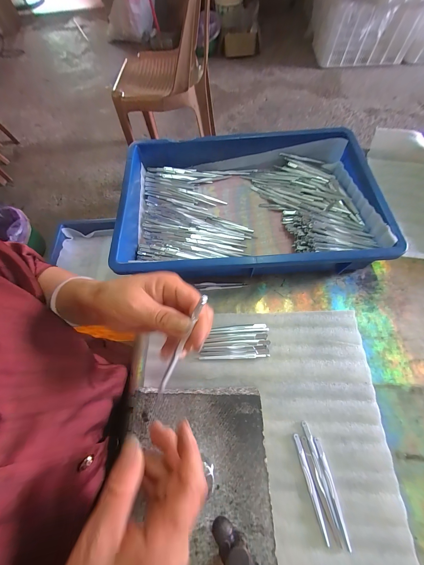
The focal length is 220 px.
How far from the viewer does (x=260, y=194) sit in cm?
45.0

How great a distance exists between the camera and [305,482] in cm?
26.1

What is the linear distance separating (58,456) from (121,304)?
13.6 cm

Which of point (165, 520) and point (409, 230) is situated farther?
point (409, 230)

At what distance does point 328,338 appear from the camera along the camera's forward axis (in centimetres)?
33.2

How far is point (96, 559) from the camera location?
0.132 m

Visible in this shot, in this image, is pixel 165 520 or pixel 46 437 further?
pixel 46 437

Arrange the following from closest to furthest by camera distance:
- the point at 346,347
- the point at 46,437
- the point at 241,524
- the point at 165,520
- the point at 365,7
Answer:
the point at 165,520
the point at 46,437
the point at 241,524
the point at 346,347
the point at 365,7

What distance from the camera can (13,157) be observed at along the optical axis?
59.14 inches

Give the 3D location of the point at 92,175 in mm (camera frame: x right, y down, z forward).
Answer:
(-732, -657, 1344)

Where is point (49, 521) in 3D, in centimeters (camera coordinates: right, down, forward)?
(-13.0, 19.0, 17.5)

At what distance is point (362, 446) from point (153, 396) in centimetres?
26.9

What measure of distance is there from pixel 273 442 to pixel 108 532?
0.212 metres

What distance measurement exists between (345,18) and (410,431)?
2122 millimetres

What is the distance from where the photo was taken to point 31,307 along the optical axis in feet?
0.733

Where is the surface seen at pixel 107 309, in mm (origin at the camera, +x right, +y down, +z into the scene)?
(-98, 25, 205)

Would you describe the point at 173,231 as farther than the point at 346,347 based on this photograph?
Yes

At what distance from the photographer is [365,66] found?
1655 millimetres

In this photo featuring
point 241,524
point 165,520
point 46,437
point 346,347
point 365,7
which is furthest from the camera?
point 365,7

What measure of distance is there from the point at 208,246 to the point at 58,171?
1.521m

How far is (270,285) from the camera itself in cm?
37.6

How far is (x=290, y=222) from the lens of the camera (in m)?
0.397

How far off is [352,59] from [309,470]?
247.1 centimetres
